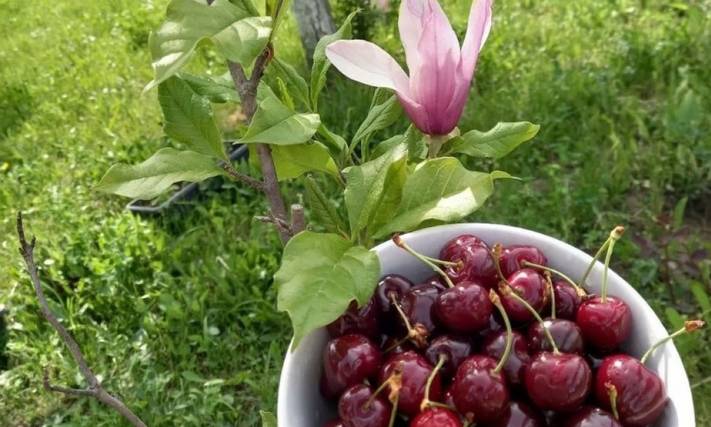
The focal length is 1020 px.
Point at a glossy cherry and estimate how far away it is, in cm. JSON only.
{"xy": [411, 381], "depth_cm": 40.5}
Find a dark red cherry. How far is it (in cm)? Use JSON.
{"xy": [558, 381], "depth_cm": 39.7}
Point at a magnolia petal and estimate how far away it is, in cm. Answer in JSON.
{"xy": [367, 65], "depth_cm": 45.0}
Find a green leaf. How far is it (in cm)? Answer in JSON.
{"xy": [440, 194], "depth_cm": 43.4}
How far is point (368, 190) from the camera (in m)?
0.431
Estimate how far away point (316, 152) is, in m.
0.443
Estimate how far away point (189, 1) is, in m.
0.373
